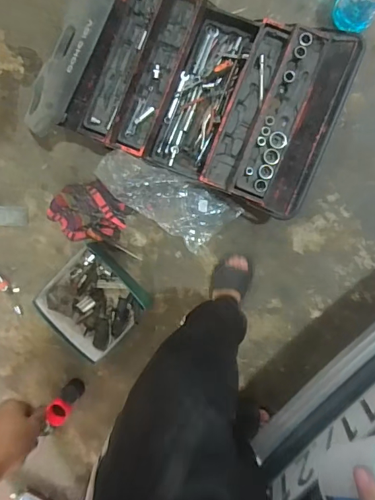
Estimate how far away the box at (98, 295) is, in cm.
127.1
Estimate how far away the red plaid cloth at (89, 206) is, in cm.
129.8
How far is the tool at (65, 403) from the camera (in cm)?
132.4
